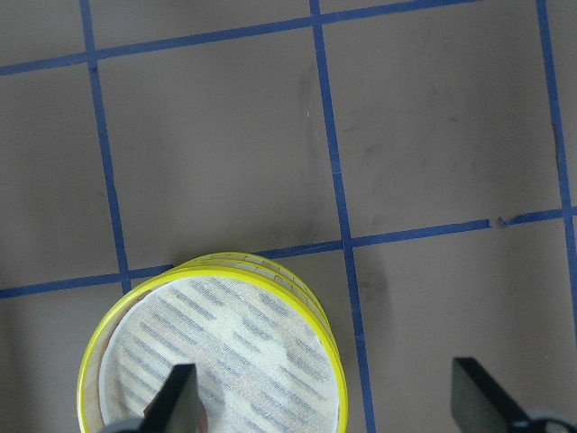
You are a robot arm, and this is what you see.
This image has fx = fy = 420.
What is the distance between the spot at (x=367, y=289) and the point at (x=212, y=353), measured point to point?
In the real scene, the spot at (x=367, y=289) and the point at (x=212, y=353) are separated by 18 centimetres, point to point.

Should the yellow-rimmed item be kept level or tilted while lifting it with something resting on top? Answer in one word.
Level

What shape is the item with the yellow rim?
Round, like a disc

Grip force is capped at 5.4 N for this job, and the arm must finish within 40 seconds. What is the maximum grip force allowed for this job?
The maximum grip force allowed is 5.4 N.

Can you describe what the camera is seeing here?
The view looks down on a grey tiled surface with dark blue lines between the tiles. Near the bottom left is a round, yellow-rimmed item with a pale striped face, and a reddish-brown object is partly hidden on it. Dark gripper tips show at the bottom edge.

